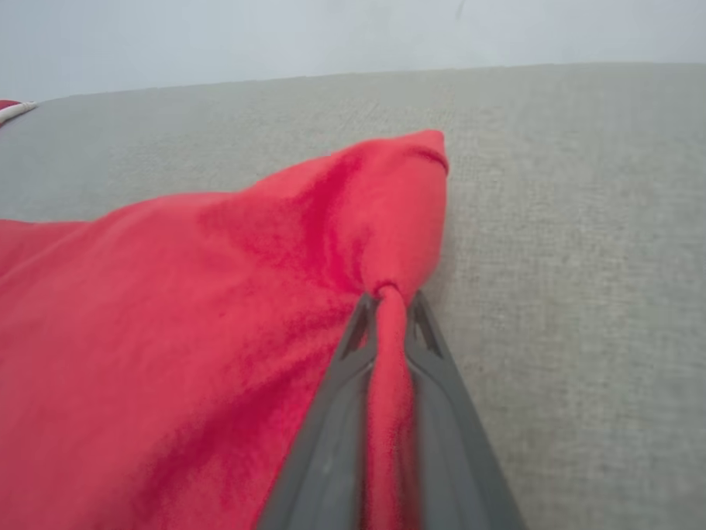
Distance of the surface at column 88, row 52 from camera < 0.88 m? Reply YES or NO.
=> YES
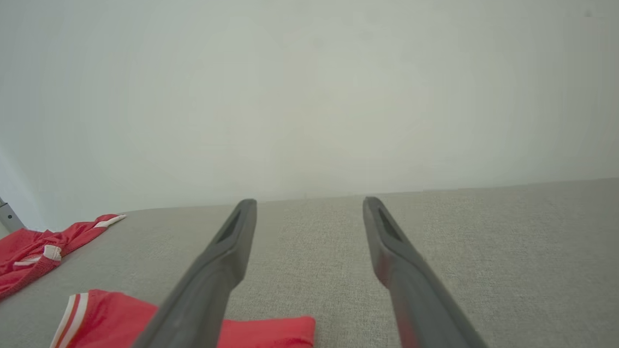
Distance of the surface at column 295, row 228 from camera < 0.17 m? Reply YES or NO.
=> NO
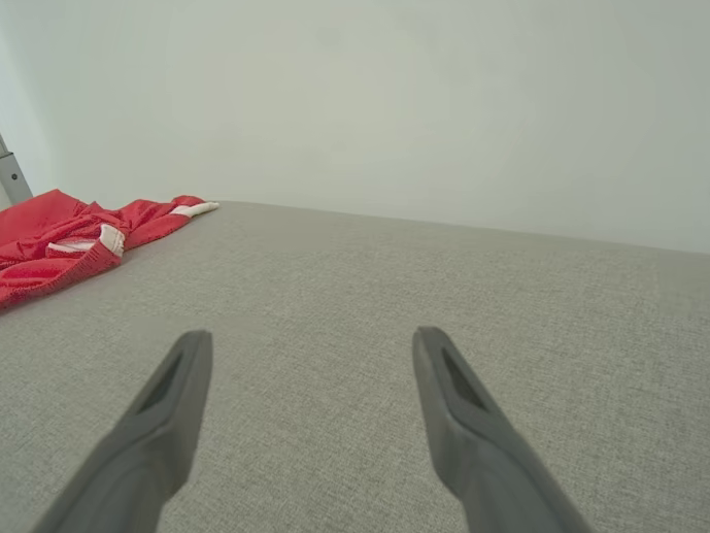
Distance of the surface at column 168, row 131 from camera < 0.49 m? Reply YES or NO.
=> NO
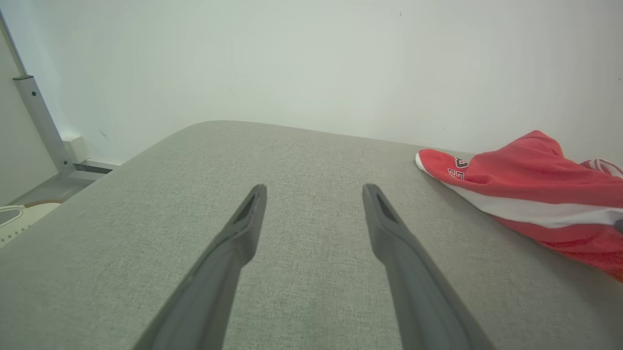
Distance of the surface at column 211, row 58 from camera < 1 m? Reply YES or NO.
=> YES
